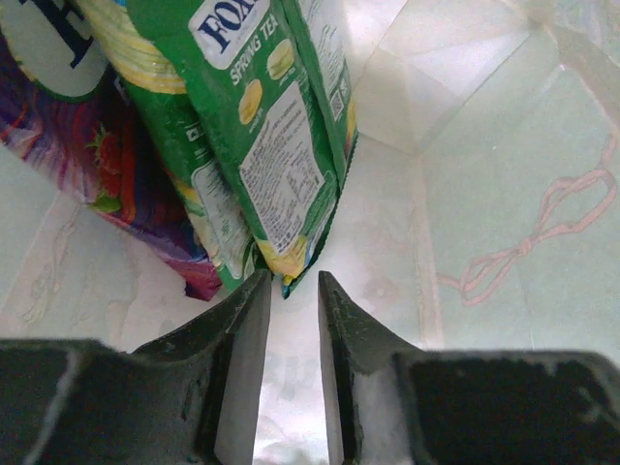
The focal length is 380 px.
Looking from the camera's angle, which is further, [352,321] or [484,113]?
[484,113]

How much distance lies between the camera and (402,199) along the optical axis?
0.281 m

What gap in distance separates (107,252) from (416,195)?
21.2 centimetres

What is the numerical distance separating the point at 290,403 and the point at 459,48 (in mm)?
292

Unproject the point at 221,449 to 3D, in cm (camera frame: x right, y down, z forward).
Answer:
(-1.8, 4.4, 7.7)

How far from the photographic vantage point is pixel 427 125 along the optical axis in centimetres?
28.5

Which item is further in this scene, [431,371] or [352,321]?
[352,321]

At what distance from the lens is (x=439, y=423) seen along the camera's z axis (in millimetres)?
30

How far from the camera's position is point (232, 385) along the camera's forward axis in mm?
82

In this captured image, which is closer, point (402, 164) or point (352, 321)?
point (352, 321)

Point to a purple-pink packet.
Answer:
(108, 185)

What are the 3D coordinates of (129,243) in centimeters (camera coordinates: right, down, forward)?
(-10.4, 0.5, 21.8)

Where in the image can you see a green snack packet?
(282,145)

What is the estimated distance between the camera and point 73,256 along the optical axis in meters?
0.208

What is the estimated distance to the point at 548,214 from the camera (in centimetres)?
26.1

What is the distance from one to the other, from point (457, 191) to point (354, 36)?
0.139m

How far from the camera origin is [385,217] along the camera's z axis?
0.277 m

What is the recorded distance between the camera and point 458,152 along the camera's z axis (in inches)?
11.66

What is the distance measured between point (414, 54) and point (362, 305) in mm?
188
